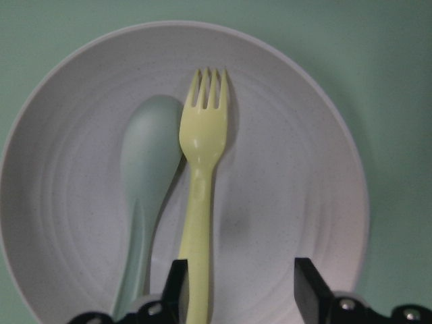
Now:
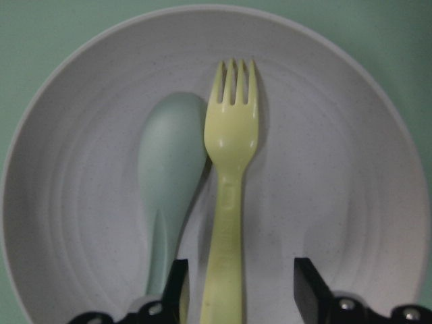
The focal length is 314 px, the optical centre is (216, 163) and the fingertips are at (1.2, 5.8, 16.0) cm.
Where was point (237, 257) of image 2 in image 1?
[206, 244]
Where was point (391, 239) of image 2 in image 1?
[339, 232]
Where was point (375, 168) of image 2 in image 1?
[328, 169]
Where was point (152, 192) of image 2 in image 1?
[132, 183]
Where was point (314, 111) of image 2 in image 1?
[278, 116]
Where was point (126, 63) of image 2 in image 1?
[113, 67]
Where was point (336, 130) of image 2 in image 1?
[296, 134]
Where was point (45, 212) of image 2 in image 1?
[37, 198]
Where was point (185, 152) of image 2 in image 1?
[163, 149]
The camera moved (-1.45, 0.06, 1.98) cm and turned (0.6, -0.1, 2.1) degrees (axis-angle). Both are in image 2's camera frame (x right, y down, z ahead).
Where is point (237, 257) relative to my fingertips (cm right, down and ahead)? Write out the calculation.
In image 1: (206, 244)
Lens distortion: small
With the camera's turn undone = (206, 244) rotated by (-0.6, 0.1, -2.1) degrees = (210, 248)
Shift in x = 210 − 237 = -27 px
Pixels from centre = 210 − 216 = -6 px
Depth = (focal length × move right − pixels from centre × move ahead) / shift = (314 × (-1.45) − (-6) × 1.98) / (-27) = (-455.3 − (-11.88)) / (-27) = -443.42 / (-27) = 16.4 cm
Right of the camera = (x − centre x) × depth / focal length = (237 − 216) × 16.4 / 314 = 1.1 cm
Down from the camera = (y − centre y) × depth / focal length = (257 − 163) × 16.4 / 314 = 4.9 cm
Offset = (right, down, depth) − fingertips = (1.1, 4.9, 16.4) − (1.2, 5.8, 16.0) = (-0.1, -0.9, 0.4) cm
Would the fingertips close on that exact spot? yes
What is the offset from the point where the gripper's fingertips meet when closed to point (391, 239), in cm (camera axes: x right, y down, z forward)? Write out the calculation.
In image 1: (339, 232)
Lens distortion: small
With the camera's turn undone = (339, 232) rotated by (-0.6, 0.1, -2.1) degrees = (342, 231)
Shift in x = 342 − 391 = -49 px
Pixels from centre = 342 − 216 = 126 px
Depth = (focal length × move right − pixels from centre × move ahead) / shift = (314 × (-1.45) − 126 × 1.98) / (-49) = (-455.3 − 249.48) / (-49) = -704.78 / (-49) = 14.4 cm
Right of the camera = (x − centre x) × depth / focal length = (391 − 216) × 14.4 / 314 = 8.0 cm
Down from the camera = (y − centre y) × depth / focal length = (239 − 163) × 14.4 / 314 = 3.5 cm
Offset = (right, down, depth) − fingertips = (8.0, 3.5, 14.4) − (1.2, 5.8, 16.0) = (6.8, -2.3, -1.6) cm
Would the fingertips close on that exact spot? no
